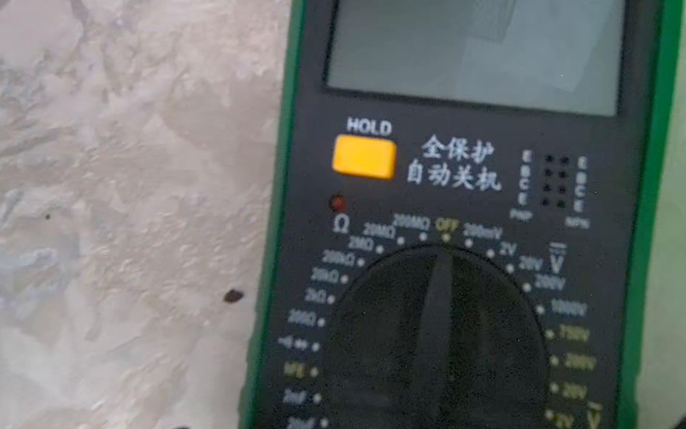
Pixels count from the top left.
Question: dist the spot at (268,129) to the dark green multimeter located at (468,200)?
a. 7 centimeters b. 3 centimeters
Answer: a

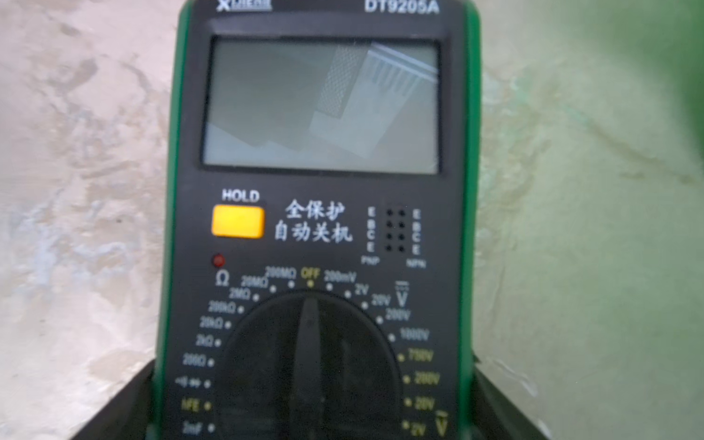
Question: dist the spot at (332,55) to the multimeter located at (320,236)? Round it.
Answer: 5 centimeters

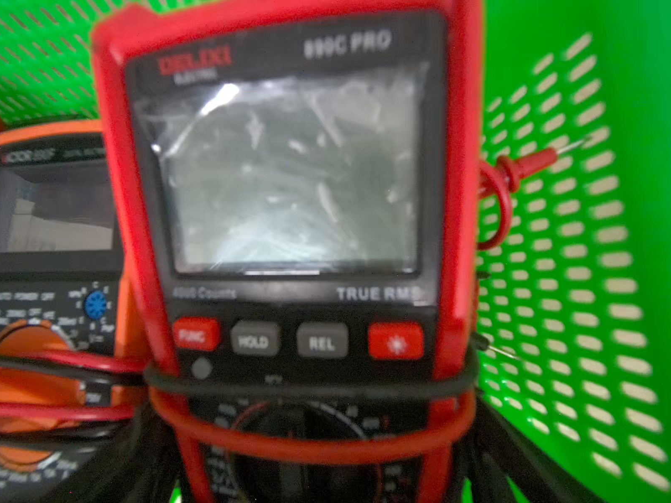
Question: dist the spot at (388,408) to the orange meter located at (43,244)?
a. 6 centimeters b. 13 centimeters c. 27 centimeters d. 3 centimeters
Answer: b

